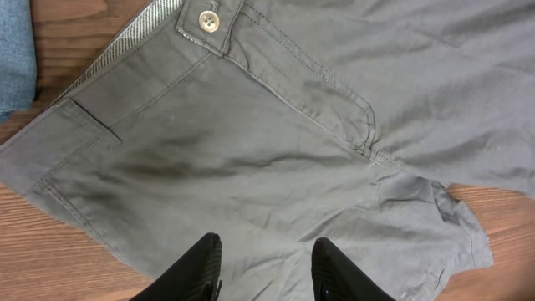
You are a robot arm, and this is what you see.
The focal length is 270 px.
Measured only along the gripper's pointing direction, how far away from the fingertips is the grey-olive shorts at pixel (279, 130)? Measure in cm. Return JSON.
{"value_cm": 17.3}
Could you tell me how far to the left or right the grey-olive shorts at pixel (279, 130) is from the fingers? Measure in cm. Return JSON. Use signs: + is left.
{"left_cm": -1.1}
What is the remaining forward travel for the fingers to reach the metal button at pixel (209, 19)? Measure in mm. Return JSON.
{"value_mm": 165}
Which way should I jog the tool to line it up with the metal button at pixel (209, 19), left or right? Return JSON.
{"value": "left"}
